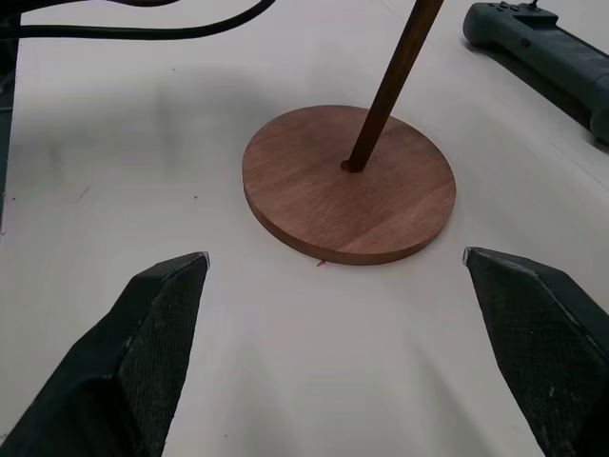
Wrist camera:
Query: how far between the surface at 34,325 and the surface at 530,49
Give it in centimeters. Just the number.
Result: 43.5
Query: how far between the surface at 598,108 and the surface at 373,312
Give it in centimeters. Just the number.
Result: 26.1
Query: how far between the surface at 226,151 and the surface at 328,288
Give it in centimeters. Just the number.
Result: 12.4
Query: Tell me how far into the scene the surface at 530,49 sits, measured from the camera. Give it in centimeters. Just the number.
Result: 34.3
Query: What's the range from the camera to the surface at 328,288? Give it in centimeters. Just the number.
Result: 20.3
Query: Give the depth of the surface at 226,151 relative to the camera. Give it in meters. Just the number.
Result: 0.263
